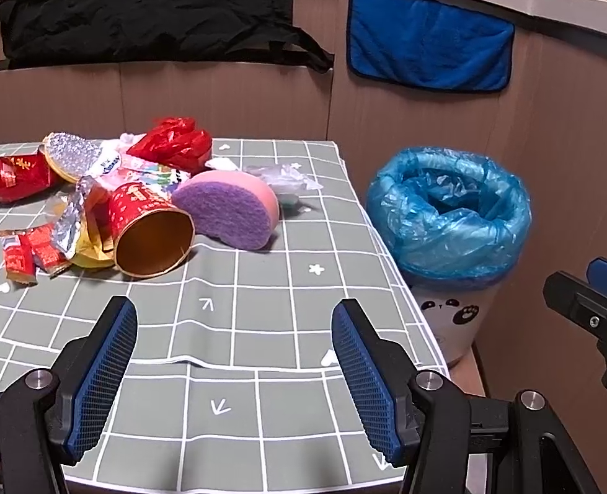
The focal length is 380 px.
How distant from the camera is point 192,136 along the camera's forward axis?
0.42m

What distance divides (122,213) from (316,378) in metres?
0.21

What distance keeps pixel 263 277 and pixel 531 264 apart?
595mm

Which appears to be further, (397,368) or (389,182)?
(389,182)

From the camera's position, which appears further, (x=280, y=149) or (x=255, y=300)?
(x=280, y=149)

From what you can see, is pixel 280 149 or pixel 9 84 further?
pixel 9 84

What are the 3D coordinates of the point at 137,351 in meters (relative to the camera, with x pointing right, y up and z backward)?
(-0.118, -0.080, -0.254)

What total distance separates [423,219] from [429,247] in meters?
0.04

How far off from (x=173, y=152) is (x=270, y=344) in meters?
0.25

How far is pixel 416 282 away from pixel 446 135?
40.6cm

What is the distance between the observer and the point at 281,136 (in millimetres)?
756

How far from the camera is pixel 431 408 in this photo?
0.08 m

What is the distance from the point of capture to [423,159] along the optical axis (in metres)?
0.60

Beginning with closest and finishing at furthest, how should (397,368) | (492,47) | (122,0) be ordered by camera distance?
(397,368) → (122,0) → (492,47)

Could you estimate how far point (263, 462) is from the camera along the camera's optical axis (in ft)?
0.66

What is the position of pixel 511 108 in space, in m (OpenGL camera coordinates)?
(0.464, 0.276, -0.699)

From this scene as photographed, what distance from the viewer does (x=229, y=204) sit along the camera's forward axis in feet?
1.11

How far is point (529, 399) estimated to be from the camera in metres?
0.08

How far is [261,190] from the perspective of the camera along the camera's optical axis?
0.34 meters

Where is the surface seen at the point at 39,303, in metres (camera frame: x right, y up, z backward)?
(-0.222, -0.056, -0.268)

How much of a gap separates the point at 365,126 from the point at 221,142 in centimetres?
33.2

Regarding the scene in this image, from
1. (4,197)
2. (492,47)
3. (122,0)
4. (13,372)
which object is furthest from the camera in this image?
(492,47)

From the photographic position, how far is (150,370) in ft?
0.80
